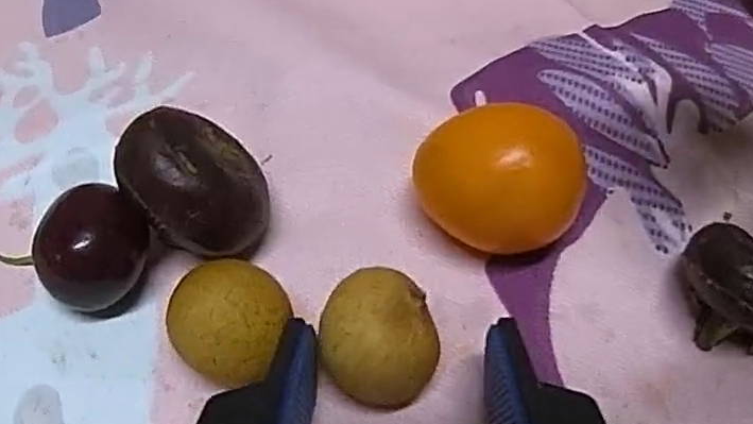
Camera stays still; the dark brown wrinkled fruit at column 197, row 182 moves. Right or left to be horizontally centred? Return JSON. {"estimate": "right"}
Is the dark brown wrinkled fruit at column 197, row 182 less broad than 4 in? Return JSON. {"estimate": true}
